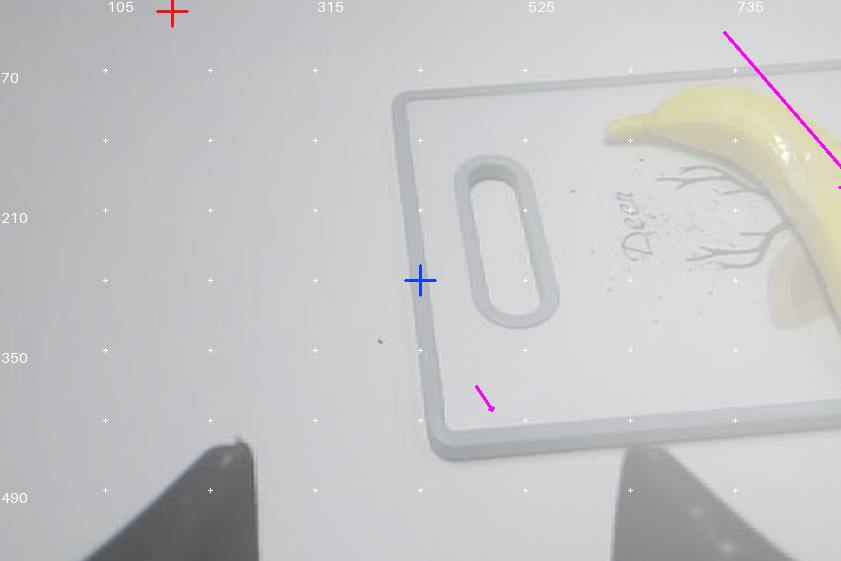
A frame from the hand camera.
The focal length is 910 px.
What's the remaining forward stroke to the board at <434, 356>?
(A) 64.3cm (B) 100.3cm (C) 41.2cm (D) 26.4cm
(D)

